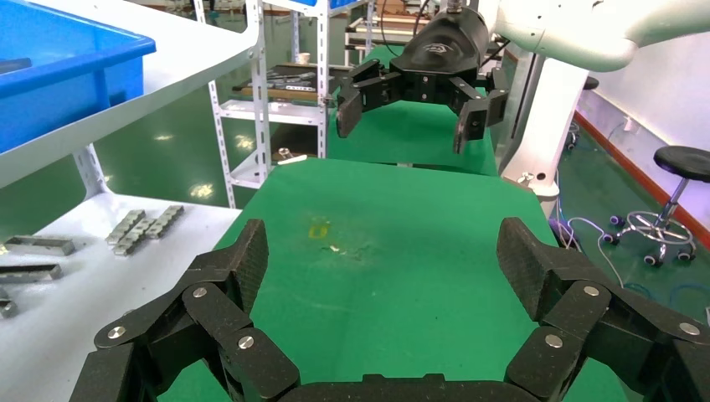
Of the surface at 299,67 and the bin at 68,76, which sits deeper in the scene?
The surface at 299,67, it's more distant.
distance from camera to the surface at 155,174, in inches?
Roughly 95.2 inches from the viewpoint.
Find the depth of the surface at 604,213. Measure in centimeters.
Maybe 234.3 centimeters.
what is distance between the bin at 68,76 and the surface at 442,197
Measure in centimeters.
It's about 63.6 centimeters.
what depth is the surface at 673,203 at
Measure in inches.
Roughly 77.0 inches.
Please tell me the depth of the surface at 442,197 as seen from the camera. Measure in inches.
30.3 inches from the camera.
